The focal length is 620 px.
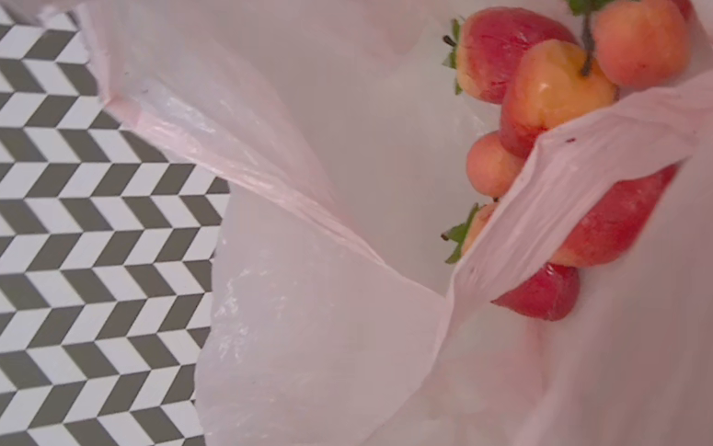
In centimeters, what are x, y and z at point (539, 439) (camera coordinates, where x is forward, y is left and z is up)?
(7.6, -2.3, -2.5)

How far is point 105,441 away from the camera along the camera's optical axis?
1.544 ft

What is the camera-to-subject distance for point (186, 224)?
51.1cm

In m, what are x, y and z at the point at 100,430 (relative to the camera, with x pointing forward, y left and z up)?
(0.471, 0.170, -0.133)

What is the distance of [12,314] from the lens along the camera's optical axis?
0.463 meters

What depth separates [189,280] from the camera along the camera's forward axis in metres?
0.505

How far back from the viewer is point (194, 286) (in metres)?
0.506

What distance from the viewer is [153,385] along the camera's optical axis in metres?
0.486

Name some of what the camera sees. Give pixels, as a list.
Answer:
- fake fruits (556, 63)

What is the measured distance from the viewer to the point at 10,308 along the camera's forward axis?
463 mm

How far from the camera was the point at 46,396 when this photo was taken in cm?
46.3
